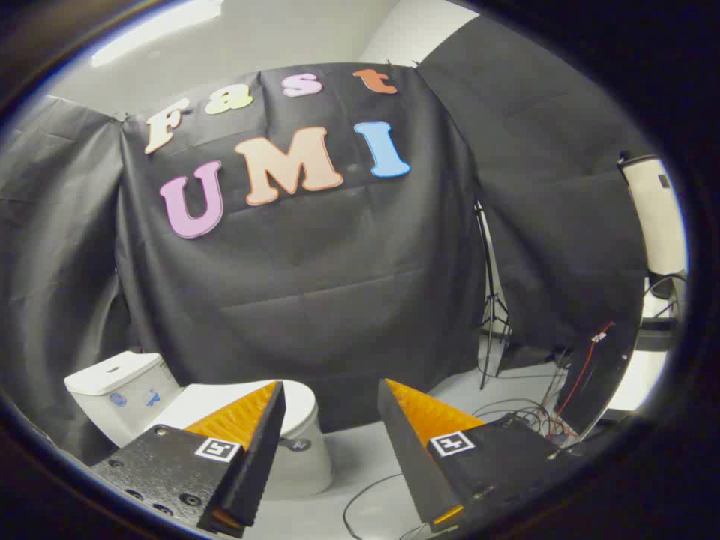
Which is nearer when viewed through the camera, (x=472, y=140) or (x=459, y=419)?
(x=459, y=419)

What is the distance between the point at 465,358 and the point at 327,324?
664mm

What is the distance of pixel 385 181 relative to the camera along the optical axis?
31.14 inches

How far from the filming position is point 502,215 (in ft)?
2.49

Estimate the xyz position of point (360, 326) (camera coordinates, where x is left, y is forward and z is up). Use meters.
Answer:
(-0.004, 0.775, -0.212)

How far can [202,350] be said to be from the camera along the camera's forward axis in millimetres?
670

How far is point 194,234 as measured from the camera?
0.67m

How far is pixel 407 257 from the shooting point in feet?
2.60

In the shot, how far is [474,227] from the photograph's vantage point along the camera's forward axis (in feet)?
2.91

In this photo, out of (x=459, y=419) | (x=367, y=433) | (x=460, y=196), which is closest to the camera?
(x=459, y=419)

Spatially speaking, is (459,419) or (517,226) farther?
(517,226)

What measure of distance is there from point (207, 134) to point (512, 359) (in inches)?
65.95

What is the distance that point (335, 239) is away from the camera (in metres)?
0.76

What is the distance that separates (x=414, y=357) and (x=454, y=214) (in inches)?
24.47

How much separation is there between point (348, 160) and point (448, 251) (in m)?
0.51

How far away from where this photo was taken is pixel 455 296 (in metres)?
0.89

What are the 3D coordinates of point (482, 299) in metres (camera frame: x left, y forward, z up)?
(-0.527, 0.931, -0.140)

